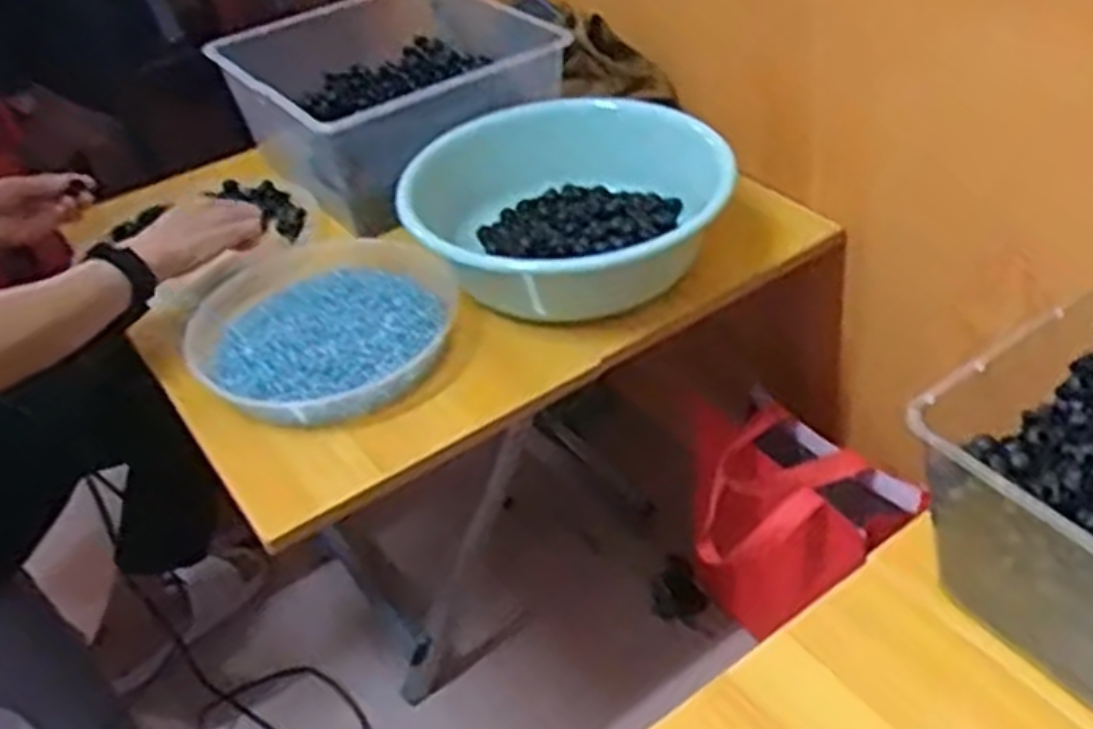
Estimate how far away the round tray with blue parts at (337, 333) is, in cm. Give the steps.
Edges: (182, 348), (457, 312)
Actual size ≈ 24.9 cm
Size in pixels = √((457 - 182)² + (348 - 312)²) = 277 px
Focal length ≈ 1060 px
Depth = focal length × actual size / size in pixels = 1060 × 24.9 / 277 = 95.3 cm
